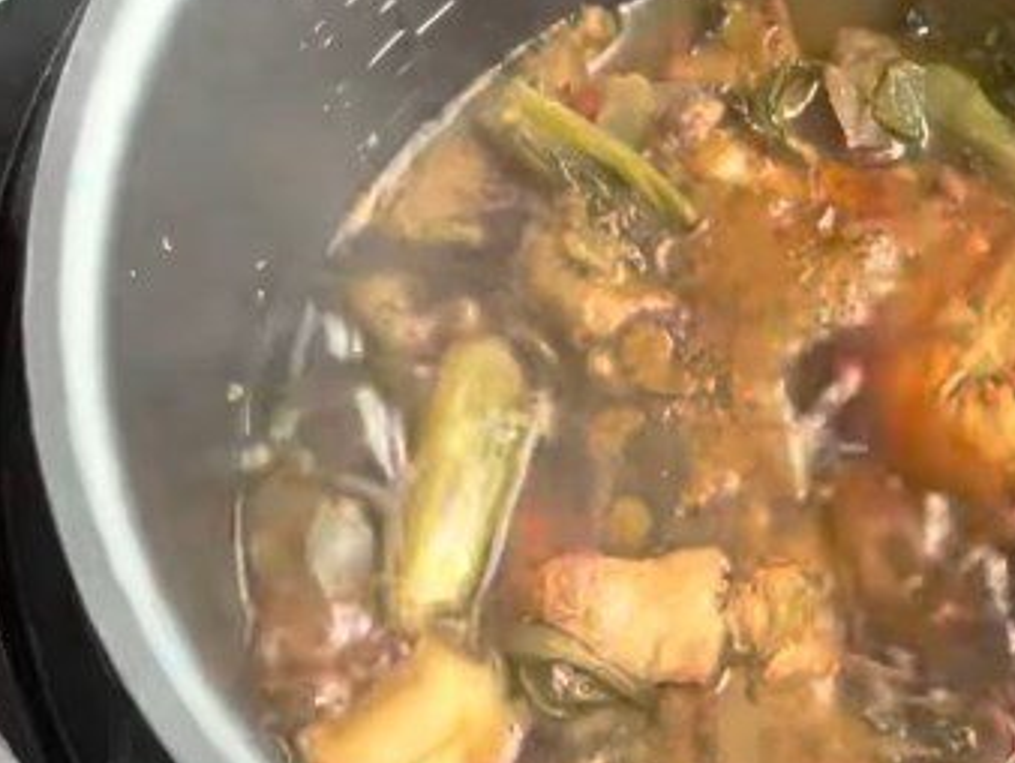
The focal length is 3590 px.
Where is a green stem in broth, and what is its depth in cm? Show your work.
Pixel: (460, 482)
Endpoints: (415, 632), (502, 340)
Size in pixels = sqrt((502 - 415)**2 + (632 - 340)**2) = 305 px
Physical size ~ 4.3 cm
Distance from the camera = focal length * physical size / size in pixels = 3590 * 4.3 / 305 = 50.6 cm
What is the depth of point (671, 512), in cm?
51.5
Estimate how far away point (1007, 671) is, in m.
0.50
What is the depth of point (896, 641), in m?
0.50
